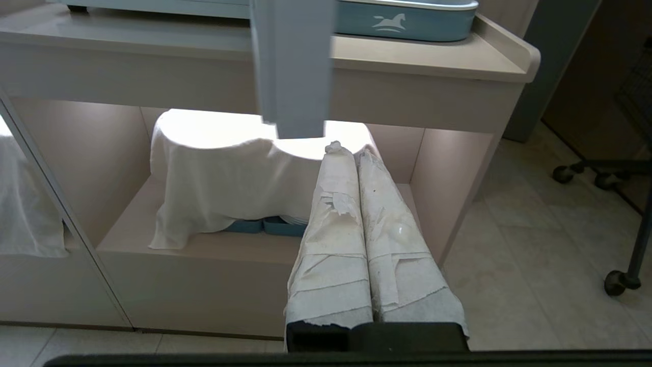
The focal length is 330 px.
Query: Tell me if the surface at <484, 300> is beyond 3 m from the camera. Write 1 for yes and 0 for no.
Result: 0
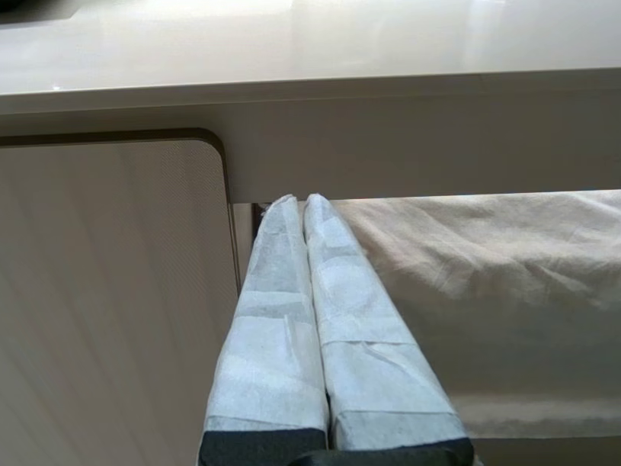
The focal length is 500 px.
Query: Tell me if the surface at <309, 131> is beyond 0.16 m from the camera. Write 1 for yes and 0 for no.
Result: 1
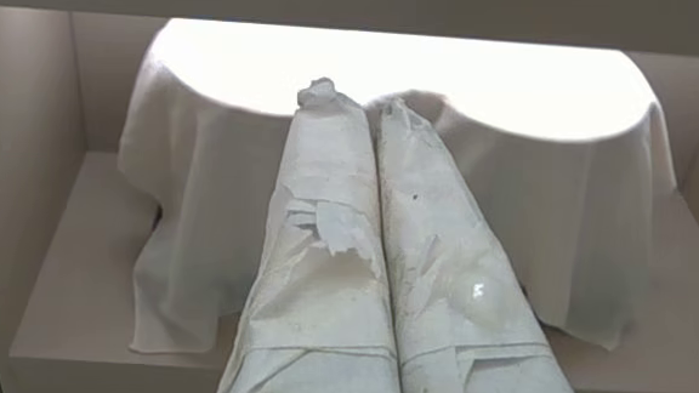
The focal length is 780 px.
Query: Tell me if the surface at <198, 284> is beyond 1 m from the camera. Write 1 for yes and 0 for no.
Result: 0
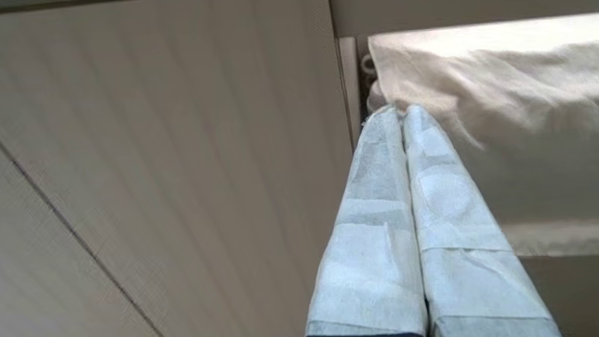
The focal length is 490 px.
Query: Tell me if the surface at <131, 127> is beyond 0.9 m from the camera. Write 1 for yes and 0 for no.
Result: 0
